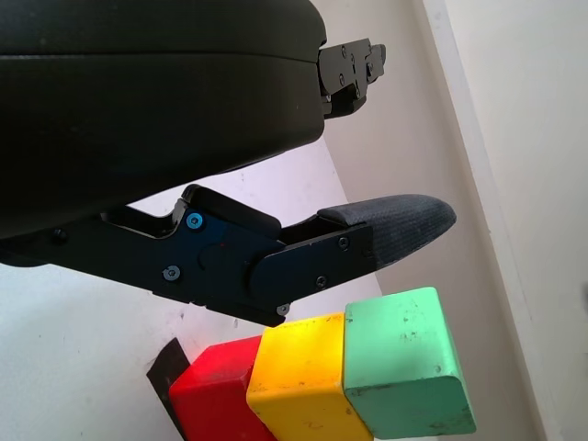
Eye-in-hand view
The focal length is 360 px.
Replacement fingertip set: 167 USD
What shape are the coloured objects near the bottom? Cube-like blocks
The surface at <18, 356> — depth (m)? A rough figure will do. ~0.12 metres
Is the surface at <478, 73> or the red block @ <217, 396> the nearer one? the red block @ <217, 396>
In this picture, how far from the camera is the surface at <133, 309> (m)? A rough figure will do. ~0.16 metres
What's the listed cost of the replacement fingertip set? The replacement fingertip set costs 167 USD.
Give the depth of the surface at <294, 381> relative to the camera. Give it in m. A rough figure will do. ~0.14 metres
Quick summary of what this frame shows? A black robotic gripper is next to a row of red, yellow and green blocks on a pale surface.
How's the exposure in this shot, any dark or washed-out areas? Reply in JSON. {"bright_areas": "pale background, close to washed out in places", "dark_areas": "black gripper parts, little detail"}
